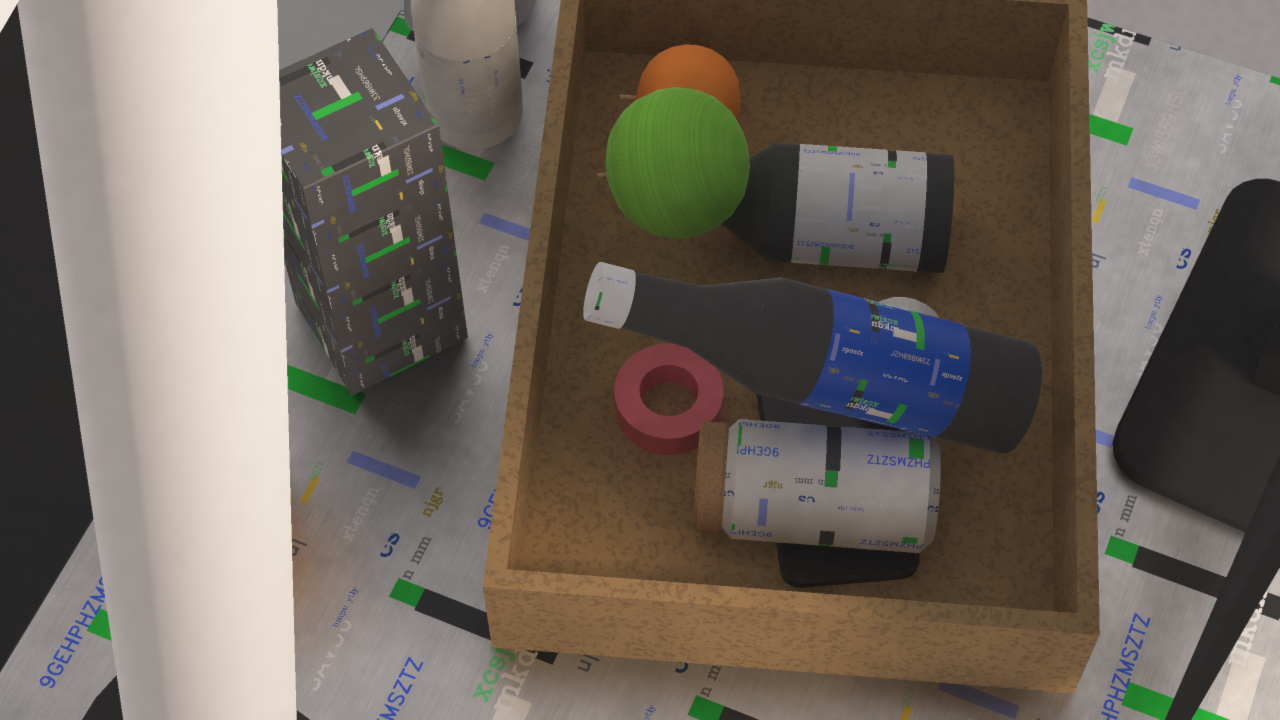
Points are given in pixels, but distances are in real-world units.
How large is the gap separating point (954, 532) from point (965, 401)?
0.095 metres

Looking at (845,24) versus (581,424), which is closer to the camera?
(581,424)

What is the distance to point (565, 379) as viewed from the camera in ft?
4.023

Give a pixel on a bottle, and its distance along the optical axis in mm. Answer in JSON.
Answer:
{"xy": [848, 207], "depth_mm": 1210}

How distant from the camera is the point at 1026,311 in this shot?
1.247 meters

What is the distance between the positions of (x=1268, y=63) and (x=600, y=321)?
154.7cm

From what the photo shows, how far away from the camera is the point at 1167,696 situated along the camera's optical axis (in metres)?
1.134

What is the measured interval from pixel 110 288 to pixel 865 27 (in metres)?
0.737

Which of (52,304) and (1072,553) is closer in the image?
(1072,553)

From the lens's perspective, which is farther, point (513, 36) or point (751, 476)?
point (513, 36)

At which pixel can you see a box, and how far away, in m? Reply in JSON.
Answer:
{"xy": [367, 213], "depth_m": 1.095}

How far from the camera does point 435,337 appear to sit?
48.15 inches

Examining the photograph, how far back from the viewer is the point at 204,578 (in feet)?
2.494

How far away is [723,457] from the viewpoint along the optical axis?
1133 mm

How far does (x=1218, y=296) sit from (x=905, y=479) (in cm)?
24.4

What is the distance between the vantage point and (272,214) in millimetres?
652

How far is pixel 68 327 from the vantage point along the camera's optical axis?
2.241 feet

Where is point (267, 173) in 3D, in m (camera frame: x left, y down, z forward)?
(0.107, -0.053, 0.635)

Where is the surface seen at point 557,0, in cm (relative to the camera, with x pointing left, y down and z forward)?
(5.1, -22.1, 136.5)
